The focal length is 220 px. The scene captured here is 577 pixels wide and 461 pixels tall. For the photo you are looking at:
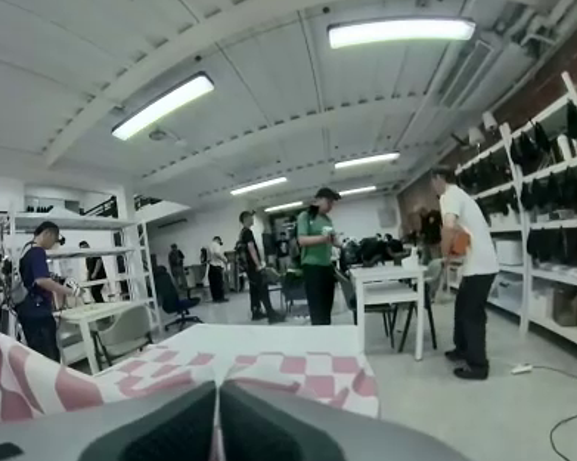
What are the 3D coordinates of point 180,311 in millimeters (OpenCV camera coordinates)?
(-1681, 1270, 3064)

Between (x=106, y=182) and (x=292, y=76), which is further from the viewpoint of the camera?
(x=106, y=182)

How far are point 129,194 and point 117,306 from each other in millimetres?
2557

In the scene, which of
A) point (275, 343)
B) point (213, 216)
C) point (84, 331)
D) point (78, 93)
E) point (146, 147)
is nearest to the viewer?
point (275, 343)

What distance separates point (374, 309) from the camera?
6.875 feet

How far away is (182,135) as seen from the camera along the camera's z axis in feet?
9.503

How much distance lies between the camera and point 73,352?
160.0 centimetres

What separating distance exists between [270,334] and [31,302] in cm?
184.8

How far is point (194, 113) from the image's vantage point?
251.9cm

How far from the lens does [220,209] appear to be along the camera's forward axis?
15.899 feet

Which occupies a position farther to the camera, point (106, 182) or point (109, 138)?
point (106, 182)

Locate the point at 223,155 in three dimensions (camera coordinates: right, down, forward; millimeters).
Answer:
(-1020, -1264, 3552)

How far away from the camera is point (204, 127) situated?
2909mm

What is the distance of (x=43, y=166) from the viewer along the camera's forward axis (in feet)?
6.034

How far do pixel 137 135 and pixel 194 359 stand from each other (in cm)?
312.5

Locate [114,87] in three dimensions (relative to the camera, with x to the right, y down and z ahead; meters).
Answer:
(-1.511, -1.457, 1.552)

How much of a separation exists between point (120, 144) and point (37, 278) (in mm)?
2292

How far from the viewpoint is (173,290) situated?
125.72 inches

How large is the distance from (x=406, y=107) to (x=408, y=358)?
3.169 meters

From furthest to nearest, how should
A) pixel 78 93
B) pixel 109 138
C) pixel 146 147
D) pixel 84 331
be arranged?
1. pixel 146 147
2. pixel 109 138
3. pixel 78 93
4. pixel 84 331

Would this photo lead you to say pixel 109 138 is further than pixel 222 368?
Yes

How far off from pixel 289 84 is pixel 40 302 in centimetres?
332.3

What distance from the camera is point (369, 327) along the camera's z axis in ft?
8.635
